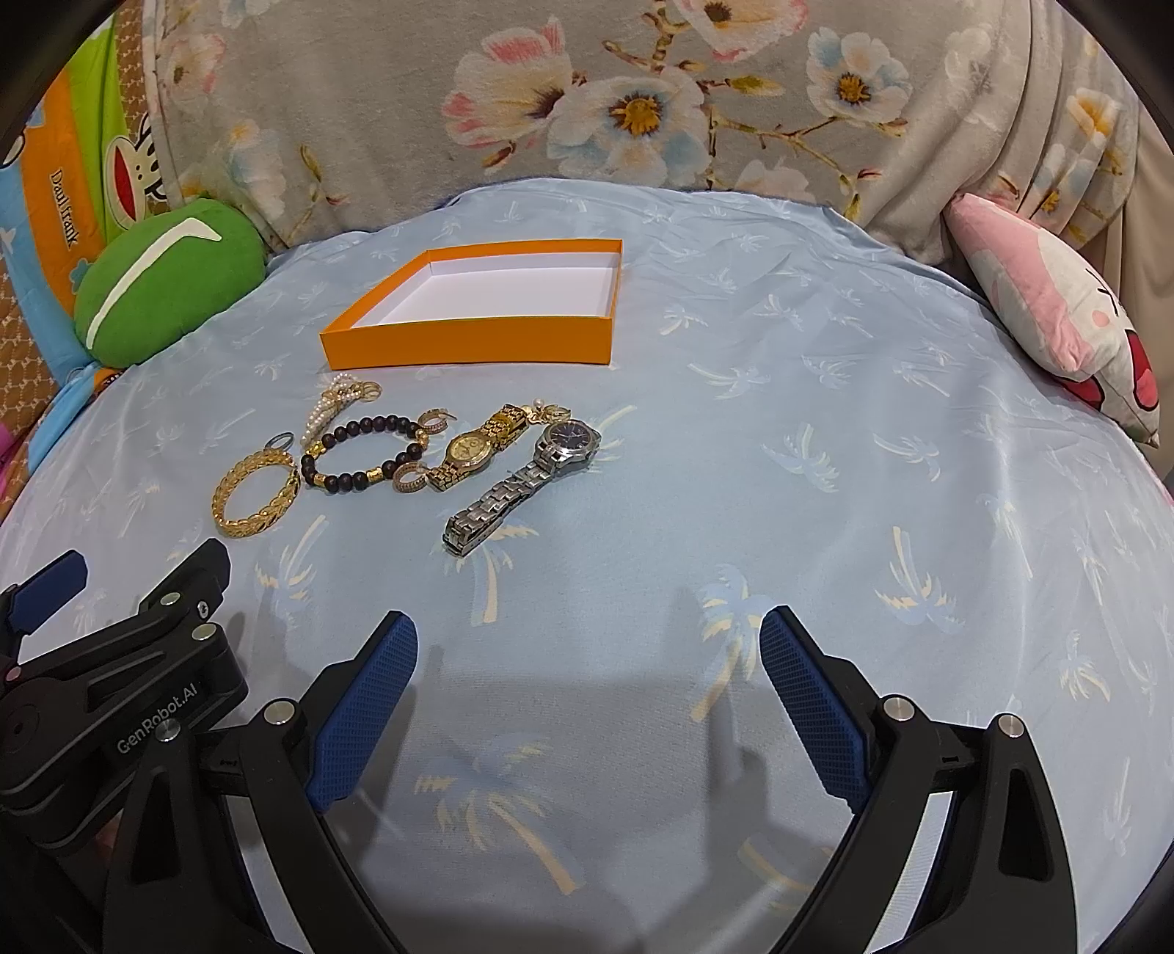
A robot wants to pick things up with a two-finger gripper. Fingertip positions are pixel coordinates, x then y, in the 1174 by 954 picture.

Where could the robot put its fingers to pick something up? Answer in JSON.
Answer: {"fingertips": [[539, 416], [579, 508]]}

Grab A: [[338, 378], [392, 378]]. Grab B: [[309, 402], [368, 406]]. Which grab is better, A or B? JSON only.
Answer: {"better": "B", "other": "slips"}

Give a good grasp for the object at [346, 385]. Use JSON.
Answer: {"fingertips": [[313, 404], [355, 415]]}

